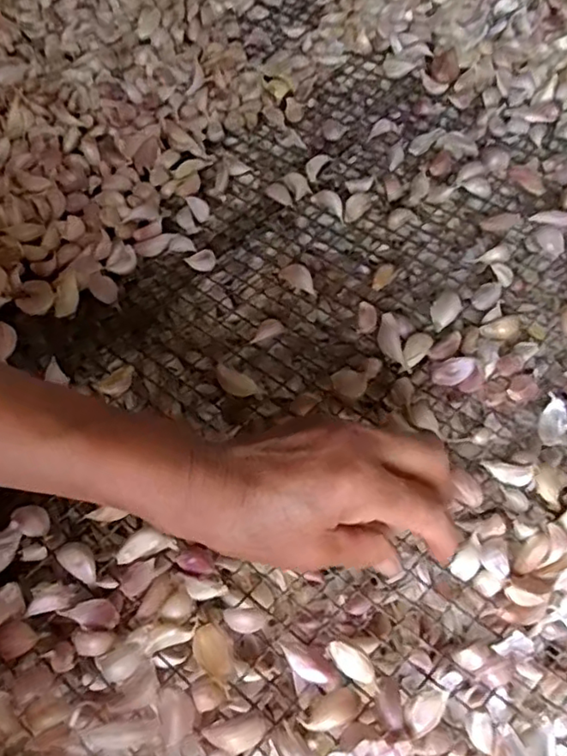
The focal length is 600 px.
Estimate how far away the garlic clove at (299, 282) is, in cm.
43.3
